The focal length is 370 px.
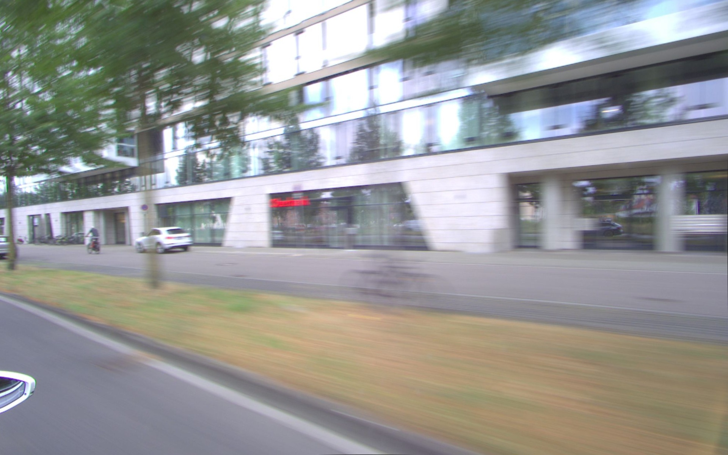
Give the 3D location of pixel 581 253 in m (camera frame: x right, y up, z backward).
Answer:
(9.08, -0.77, -15.62)

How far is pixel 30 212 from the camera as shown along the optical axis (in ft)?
163

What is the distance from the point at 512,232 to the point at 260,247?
16.1m

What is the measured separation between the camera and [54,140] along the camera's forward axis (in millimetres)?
13056

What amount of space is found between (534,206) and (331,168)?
12.1m

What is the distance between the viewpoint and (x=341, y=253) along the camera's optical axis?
1904 centimetres

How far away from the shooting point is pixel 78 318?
638 centimetres

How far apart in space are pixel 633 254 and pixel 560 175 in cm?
463

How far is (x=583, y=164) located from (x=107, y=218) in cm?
4460

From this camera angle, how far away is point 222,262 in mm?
16883

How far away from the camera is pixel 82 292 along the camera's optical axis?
7.91 meters

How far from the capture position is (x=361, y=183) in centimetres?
2080

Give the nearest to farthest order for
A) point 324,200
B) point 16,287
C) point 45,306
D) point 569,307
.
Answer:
point 569,307 < point 45,306 < point 16,287 < point 324,200

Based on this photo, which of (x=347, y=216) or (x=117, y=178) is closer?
(x=347, y=216)

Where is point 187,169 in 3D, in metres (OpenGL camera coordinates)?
(-14.38, 5.05, -30.22)

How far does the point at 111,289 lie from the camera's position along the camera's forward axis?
28.7 feet

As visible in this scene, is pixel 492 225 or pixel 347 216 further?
pixel 347 216

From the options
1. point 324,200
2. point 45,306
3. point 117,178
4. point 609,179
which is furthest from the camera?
point 117,178

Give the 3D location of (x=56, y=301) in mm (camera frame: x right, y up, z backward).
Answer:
(-6255, -1301, -7553)

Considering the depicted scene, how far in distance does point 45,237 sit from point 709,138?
202ft

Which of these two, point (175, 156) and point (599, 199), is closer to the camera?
point (599, 199)

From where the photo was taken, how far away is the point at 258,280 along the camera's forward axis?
11298 mm

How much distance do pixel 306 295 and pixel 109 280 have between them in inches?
261
